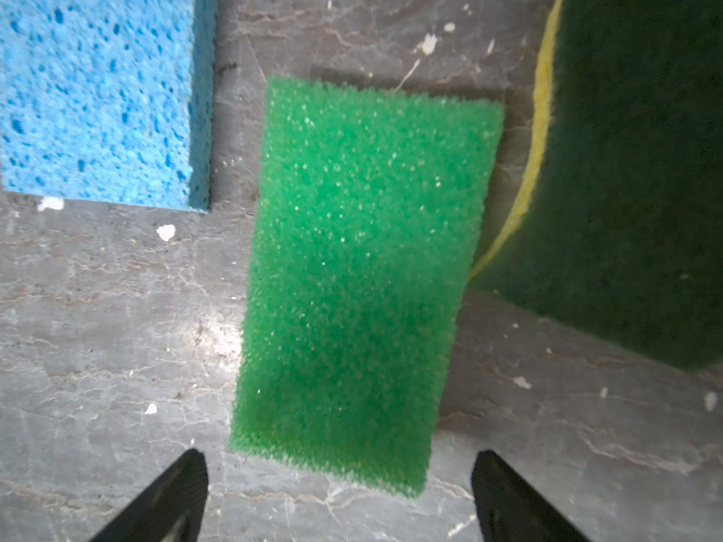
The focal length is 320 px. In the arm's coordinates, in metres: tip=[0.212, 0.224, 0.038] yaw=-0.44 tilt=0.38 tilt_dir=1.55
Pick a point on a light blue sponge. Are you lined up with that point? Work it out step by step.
Light blue sponge: at (104, 67)
Spot straight below the gripper: (350, 411)
Gap right in the image ≈ -0.080 m
Gap up in the image ≈ 0.115 m
Image right, in the arm's axes = (cos(yaw), sin(yaw)) = (cos(-0.44), sin(-0.44)) = (0.905, -0.426)
Image up, in the arm's axes = (-sin(yaw), cos(yaw)) = (0.426, 0.905)
Move = gap right × image right + gap up × image up = -0.080 × (0.905, -0.426) + 0.115 × (0.426, 0.905) = (-0.023, 0.138) m
Goal = tip + move = (0.212, 0.224) + (-0.023, 0.138) = (0.189, 0.362) m
Length of the move = √((-0.023)² + 0.138²) = 0.140 m
Lined up (within 0.02 m)? 0.140 ≥ 0.02, so no
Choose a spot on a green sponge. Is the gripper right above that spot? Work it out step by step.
Green sponge: at (378, 163)
Spot straight below the gripper: (350, 411)
Gap right in the image ≈ 0.010 m
Gap up in the image ≈ 0.082 m
Image right, in the arm's axes = (cos(yaw), sin(yaw)) = (cos(-0.44), sin(-0.44)) = (0.905, -0.426)
Image up, in the arm's axes = (-sin(yaw), cos(yaw)) = (0.426, 0.905)
Move = gap right × image right + gap up × image up = 0.010 × (0.905, -0.426) + 0.082 × (0.426, 0.905) = (0.044, 0.070) m
Goal = tip + move = (0.212, 0.224) + (0.044, 0.070) = (0.256, 0.294) m
Length of the move = √(0.044² + 0.070²) = 0.083 m
Lined up (within 0.02 m)? 0.083 ≥ 0.02, so no
